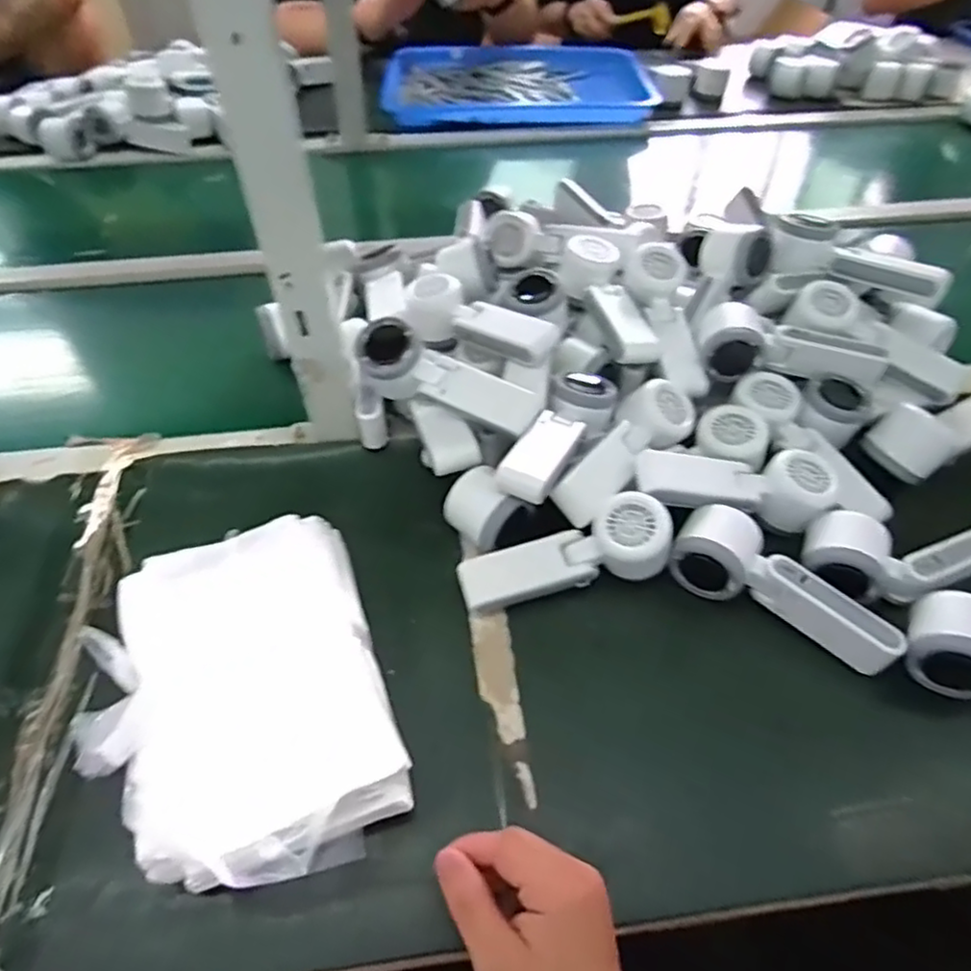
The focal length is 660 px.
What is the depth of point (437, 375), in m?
0.536
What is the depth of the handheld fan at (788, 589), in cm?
49.6
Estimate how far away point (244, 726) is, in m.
0.418
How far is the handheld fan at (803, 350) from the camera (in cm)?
61.4
